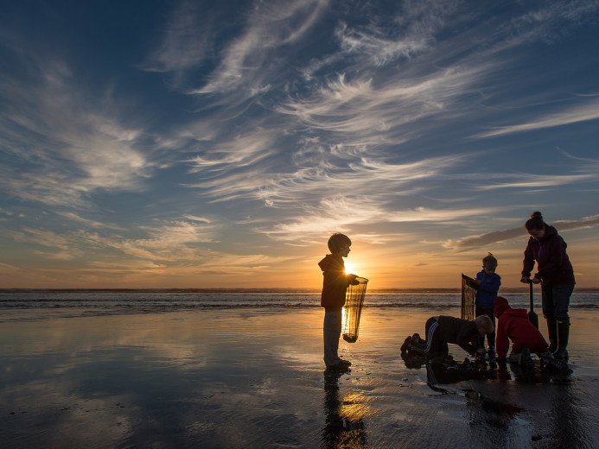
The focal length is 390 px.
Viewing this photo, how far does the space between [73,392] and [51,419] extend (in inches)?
41.0

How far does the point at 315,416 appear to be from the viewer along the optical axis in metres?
3.66

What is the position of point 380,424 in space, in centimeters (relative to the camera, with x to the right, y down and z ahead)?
(72, 177, 341)

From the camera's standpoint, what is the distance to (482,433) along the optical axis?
3152 millimetres

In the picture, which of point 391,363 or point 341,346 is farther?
point 341,346

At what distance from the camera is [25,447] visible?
2.99 m

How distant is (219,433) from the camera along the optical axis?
3248 millimetres

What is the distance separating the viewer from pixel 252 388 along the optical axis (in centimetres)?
479

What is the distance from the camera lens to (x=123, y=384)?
197 inches

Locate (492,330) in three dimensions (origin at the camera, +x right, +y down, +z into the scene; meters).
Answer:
(3.37, 1.86, 6.72)

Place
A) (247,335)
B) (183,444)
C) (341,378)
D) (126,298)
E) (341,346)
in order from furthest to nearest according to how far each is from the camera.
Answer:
(126,298) > (247,335) > (341,346) > (341,378) > (183,444)

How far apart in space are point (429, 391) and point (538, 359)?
11.5 ft

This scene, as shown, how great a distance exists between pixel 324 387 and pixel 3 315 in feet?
57.8

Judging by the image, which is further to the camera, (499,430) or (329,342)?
(329,342)

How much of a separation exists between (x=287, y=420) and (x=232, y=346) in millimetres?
4843

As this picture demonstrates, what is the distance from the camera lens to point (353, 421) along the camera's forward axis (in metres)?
3.50

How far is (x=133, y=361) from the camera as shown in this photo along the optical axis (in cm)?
655

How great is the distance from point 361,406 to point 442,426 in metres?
0.89

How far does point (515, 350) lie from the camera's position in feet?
20.6

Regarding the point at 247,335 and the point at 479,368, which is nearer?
the point at 479,368

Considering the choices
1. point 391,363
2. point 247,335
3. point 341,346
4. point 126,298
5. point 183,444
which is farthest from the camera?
point 126,298

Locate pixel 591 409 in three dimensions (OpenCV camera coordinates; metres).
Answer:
(2.90, 1.85, 3.81)

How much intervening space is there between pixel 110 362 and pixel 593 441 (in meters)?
6.50
